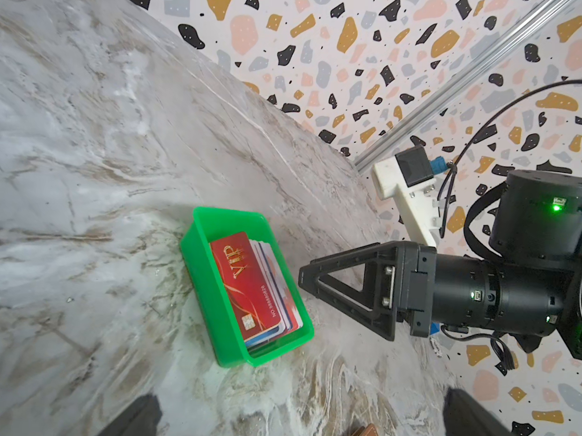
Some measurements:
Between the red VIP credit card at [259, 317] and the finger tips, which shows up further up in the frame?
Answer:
the red VIP credit card at [259, 317]
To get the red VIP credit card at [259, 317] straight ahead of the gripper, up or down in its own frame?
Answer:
down
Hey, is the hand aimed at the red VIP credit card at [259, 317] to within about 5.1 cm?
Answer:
nope
